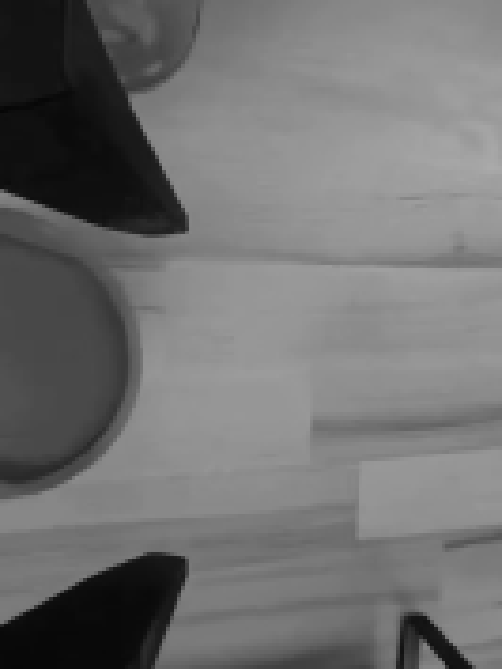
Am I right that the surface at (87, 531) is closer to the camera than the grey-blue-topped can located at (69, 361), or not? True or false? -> false
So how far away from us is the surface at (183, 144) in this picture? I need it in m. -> 0.184
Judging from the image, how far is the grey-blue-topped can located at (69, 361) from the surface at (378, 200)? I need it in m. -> 0.158
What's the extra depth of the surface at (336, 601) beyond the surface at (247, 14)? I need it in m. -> 0.033
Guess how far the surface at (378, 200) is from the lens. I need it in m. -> 0.207
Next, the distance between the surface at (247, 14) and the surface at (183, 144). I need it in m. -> 0.058
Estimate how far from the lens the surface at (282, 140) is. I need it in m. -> 0.194
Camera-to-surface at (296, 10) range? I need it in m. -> 0.191
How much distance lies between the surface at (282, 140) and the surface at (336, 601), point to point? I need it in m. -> 0.220
